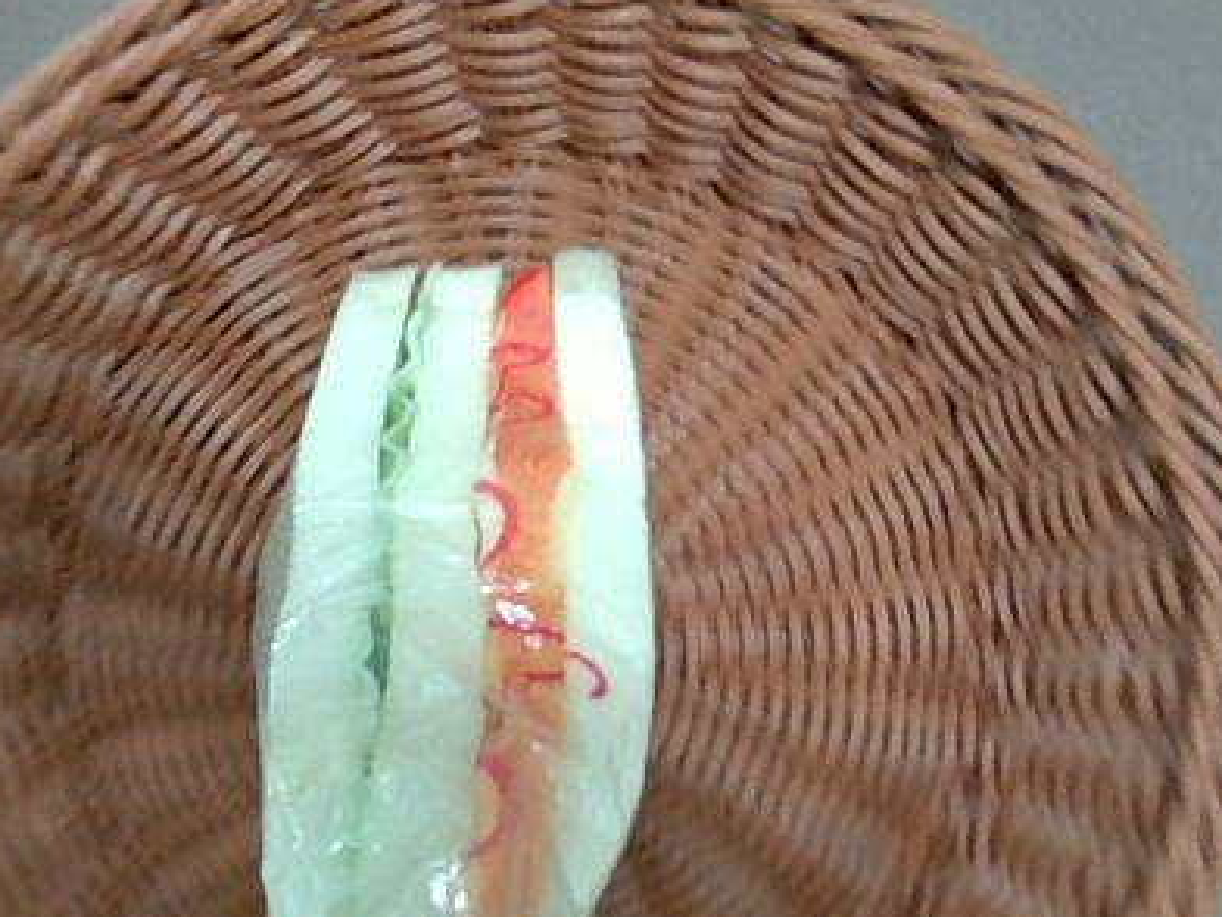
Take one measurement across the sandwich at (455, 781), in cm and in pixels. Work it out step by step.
Real size ≈ 4.6 cm
Opposite edges: (263, 781), (643, 781)
Apparent size = 643 - 263 = 380 px
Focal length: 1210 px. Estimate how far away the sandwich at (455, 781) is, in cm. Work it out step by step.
Distance from the camera = focal length * real size / apparent size = 1210 * 4.6 / 380 = 14.6 cm
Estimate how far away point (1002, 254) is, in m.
0.233
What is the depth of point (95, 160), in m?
0.237
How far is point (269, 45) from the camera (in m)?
0.233
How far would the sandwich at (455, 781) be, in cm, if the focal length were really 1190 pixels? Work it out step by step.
Distance from the camera = focal length * real size / apparent size = 1190 * 4.6 / 380 = 14.4 cm
